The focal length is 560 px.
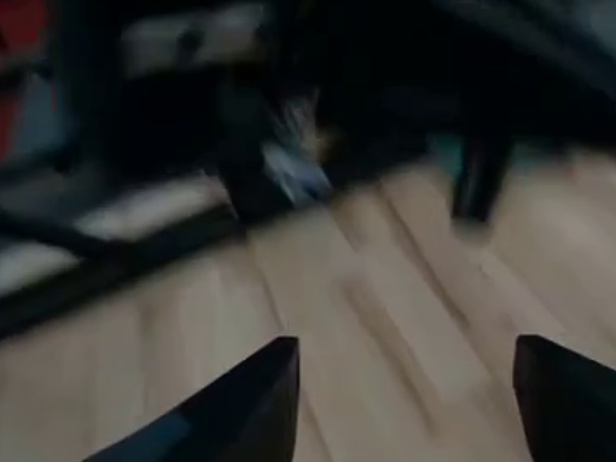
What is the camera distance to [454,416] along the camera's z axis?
394 millimetres

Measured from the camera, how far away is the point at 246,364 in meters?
0.09

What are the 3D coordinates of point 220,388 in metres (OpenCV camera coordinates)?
(-0.013, 0.023, 0.082)

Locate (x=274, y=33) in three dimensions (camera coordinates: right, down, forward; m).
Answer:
(-0.008, -0.050, 0.146)

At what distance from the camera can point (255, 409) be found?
75mm

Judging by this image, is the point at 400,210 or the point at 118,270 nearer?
the point at 400,210

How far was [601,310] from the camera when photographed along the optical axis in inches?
16.72

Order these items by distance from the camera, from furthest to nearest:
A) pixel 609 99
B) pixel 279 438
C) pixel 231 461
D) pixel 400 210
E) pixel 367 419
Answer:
pixel 400 210, pixel 367 419, pixel 609 99, pixel 279 438, pixel 231 461

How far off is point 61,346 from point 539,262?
1.584 ft

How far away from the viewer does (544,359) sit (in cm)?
8.9

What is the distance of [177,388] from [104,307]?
17.6 cm

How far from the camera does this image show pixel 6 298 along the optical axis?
66.7 cm

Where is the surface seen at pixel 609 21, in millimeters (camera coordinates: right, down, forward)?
(1424, -987, 2597)

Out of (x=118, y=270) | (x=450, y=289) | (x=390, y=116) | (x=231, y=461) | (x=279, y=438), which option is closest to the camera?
(x=231, y=461)

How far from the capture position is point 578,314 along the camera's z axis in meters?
0.43

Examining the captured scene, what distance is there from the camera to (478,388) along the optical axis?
406 millimetres

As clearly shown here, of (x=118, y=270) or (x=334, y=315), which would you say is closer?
(x=334, y=315)

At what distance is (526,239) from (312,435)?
0.26 metres

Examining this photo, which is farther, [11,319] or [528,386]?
[11,319]

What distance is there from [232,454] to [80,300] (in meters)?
0.62

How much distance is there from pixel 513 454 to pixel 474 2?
1.060 ft

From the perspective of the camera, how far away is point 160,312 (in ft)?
1.94

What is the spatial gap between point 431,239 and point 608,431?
19.18 inches
